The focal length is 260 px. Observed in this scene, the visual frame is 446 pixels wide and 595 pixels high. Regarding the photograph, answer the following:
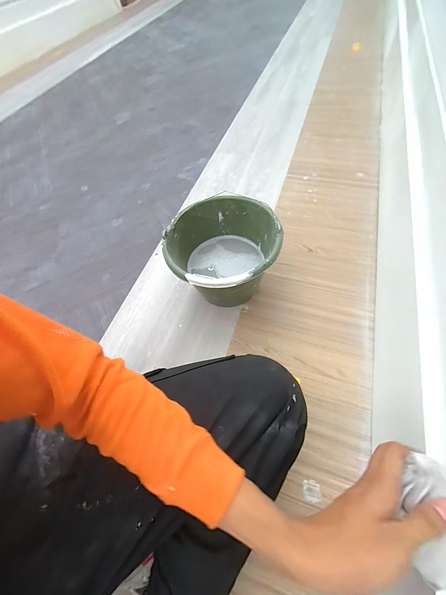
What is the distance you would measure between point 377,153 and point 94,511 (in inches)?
47.60

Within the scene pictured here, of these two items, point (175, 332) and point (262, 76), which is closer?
point (175, 332)

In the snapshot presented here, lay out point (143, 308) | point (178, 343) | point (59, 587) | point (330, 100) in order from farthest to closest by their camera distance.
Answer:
1. point (330, 100)
2. point (143, 308)
3. point (178, 343)
4. point (59, 587)

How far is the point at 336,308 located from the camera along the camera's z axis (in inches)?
24.52

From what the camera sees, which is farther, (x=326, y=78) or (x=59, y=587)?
(x=326, y=78)

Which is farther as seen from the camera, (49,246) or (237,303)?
(49,246)

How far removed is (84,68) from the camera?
1.749m

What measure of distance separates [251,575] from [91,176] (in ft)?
4.048

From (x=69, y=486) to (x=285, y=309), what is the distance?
1.655 ft

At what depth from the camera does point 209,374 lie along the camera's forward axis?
1.228 feet

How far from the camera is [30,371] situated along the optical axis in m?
0.226

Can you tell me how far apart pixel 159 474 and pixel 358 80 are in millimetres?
1811

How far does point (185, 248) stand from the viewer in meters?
0.635

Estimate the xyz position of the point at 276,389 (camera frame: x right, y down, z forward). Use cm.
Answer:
(7.1, 12.1, 34.8)

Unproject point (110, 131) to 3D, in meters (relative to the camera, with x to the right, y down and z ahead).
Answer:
(-0.529, -0.776, 1.232)

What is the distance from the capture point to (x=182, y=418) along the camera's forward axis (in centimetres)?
28.5

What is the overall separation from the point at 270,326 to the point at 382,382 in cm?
24.3

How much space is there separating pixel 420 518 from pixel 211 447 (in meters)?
0.189

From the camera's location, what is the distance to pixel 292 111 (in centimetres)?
120.0

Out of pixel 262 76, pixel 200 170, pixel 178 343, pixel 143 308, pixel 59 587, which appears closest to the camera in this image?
pixel 59 587

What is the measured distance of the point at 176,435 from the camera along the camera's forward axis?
0.880ft

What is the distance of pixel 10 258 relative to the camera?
83.0cm

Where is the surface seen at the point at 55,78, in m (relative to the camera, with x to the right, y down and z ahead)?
(-0.987, -1.287, 1.548)
